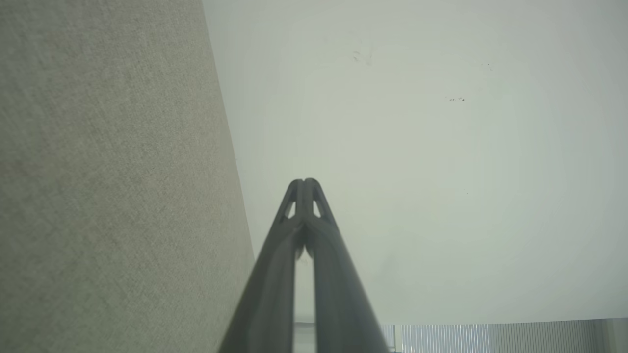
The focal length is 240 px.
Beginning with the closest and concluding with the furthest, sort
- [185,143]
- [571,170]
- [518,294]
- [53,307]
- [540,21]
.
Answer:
[53,307] → [185,143] → [540,21] → [571,170] → [518,294]

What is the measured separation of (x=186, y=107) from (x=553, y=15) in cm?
72.7

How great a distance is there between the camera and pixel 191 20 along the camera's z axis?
0.932 ft

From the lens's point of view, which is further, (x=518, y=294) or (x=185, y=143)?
(x=518, y=294)

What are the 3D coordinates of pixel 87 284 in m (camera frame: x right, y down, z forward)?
(-0.140, 0.074, 0.145)

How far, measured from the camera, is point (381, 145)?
2.158 feet

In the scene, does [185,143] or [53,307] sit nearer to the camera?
[53,307]

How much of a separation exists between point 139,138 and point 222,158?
0.178 metres

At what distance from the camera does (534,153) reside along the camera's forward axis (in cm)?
64.2

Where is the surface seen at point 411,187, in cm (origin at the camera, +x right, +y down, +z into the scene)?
(30.1, 5.9, 73.1)

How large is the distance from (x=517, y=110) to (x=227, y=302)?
77.7 cm

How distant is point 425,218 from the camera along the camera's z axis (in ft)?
2.605

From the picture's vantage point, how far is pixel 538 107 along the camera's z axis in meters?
0.581

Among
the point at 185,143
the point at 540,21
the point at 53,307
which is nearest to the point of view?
the point at 53,307

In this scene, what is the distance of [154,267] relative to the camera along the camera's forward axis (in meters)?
0.208

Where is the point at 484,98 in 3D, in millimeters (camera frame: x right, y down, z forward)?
(424, -170, 585)

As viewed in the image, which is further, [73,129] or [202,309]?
[202,309]

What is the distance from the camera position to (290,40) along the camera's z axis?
0.516 meters

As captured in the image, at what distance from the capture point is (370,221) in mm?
807

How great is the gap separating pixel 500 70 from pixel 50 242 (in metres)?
0.770

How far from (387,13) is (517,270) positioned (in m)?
1.000

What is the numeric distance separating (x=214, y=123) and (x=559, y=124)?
0.811m

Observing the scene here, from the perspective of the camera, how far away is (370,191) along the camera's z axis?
74.2cm
